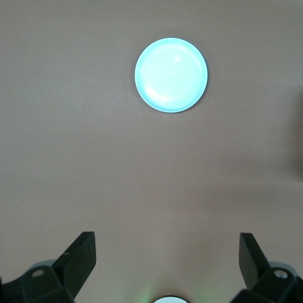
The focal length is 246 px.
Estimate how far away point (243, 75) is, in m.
0.64
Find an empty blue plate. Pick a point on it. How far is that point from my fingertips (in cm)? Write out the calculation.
Where the fingertips would meet: at (167, 246), depth ≈ 16.4 cm
Empty blue plate: at (171, 75), depth ≈ 63.2 cm
Forward = object depth - fingertip depth = 63.2 - 16.4 = 46.8 cm
Right of the fingertips ≈ -1.8 cm
Down from the fingertips ≈ -26.8 cm
Distance = sqrt(forward^2 + right^2 + down^2) = sqrt(46.8^2 + (-1.8)^2 + (-26.8)^2) = 54.0 cm
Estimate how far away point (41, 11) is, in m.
0.63
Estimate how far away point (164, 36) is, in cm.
62.7
